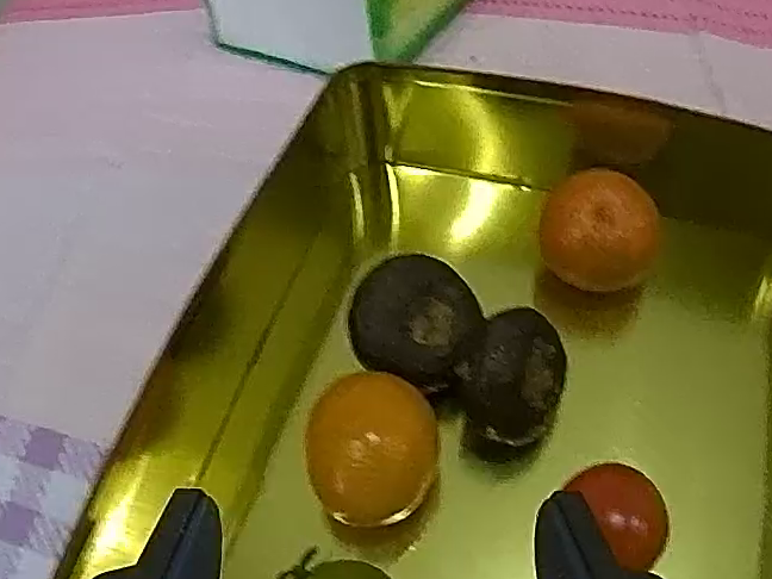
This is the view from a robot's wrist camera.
To find the red tomato @ (630,510) in the image after spotting the orange @ (372,424), should I look left or right?
a. right
b. left
a.

If this image were displayed mirrored, would the part of the gold tray @ (736,381) show up on the left or right half?
a. right
b. left
b.

If you extend the line from the orange @ (372,424) through the red tomato @ (630,510) beyond the red tomato @ (630,510), does it keep heading left or right horizontally?
a. left
b. right
b.

Of the right or left border of the picture, which does the gold tray @ (736,381) sit nearer to?
a. right
b. left
a.

